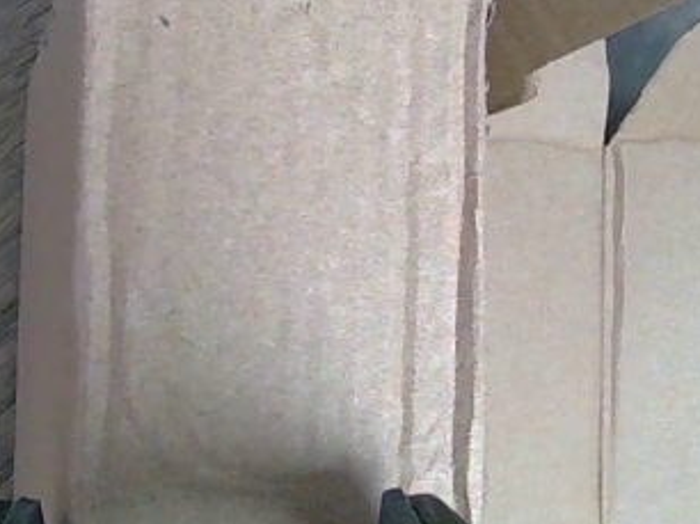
Tell me the distance between the camera and the surface at <250, 88>. (in centimeters) A rough figure will do.
Answer:
That's 9 cm.
Find the depth of the surface at <37, 10>. (in centimeters) A rough figure will do.
Answer:
About 17 cm from the camera.
The surface at <275, 49> or the surface at <605, 321>, farther from camera?
Answer:
The surface at <605, 321>, I'd say.
From the camera, how far is the surface at <191, 181> in centimeters? A rough figure will do.
Answer:
Estimated at 9 cm.
How far does the surface at <90, 332> lie from the point of view of this shot in centimeters? A rough figure will do.
Answer:
It's 9 cm away.
